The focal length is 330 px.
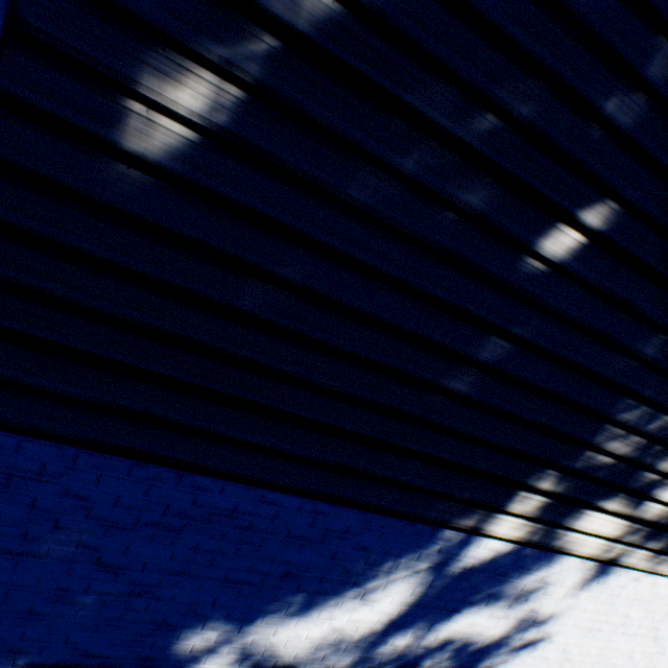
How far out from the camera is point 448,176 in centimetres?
117

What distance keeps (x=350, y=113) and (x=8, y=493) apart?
1804mm

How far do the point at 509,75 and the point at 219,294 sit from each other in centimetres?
122

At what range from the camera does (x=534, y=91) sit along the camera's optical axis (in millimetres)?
1140

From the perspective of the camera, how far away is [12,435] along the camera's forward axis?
1171mm

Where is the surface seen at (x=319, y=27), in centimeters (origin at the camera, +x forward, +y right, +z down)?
(97, -4, -89)

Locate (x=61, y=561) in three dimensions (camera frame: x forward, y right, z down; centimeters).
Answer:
(137, -112, 93)

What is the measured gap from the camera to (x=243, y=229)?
43.4 inches

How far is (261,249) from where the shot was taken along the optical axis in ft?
3.72

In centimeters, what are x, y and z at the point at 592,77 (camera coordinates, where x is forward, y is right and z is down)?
(116, 90, -89)

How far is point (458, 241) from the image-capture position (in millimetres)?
1257

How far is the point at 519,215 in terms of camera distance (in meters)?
1.27

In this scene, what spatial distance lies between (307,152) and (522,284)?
38.6 inches

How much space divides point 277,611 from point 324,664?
563mm

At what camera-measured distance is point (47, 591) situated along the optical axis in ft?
4.59

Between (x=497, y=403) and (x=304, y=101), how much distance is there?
1426 mm

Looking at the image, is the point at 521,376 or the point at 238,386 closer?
the point at 238,386

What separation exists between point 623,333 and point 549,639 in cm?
220

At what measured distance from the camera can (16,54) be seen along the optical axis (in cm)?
87

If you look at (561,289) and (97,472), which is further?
(561,289)

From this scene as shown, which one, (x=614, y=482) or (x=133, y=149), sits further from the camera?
(x=614, y=482)

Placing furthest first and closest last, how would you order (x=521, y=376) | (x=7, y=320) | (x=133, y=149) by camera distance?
1. (x=521, y=376)
2. (x=7, y=320)
3. (x=133, y=149)

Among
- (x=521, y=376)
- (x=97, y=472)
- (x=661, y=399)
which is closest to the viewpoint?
(x=97, y=472)
